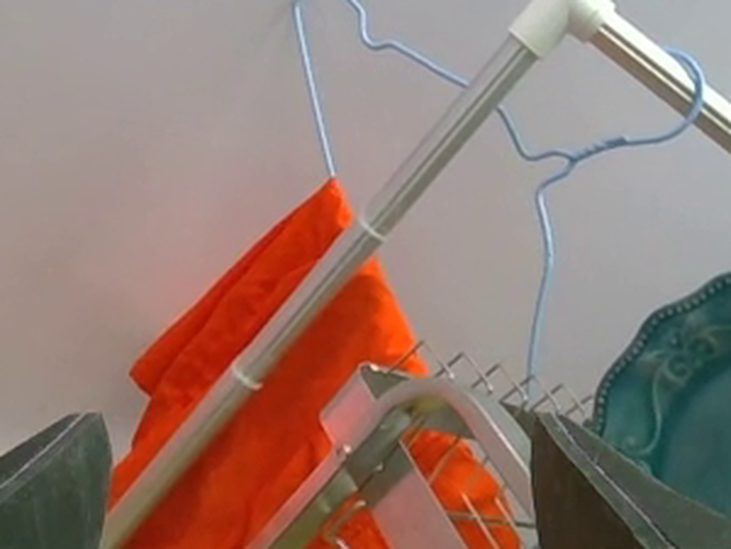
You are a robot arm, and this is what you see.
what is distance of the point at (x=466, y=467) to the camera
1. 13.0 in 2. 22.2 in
2.
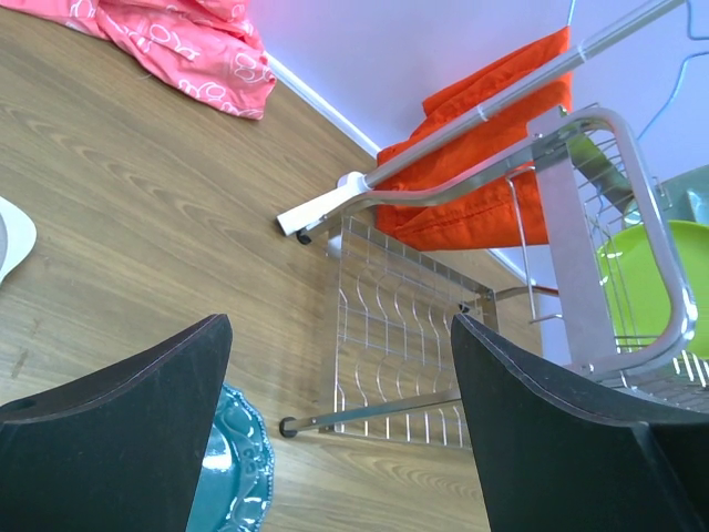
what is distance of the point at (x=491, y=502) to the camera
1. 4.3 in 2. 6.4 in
1.
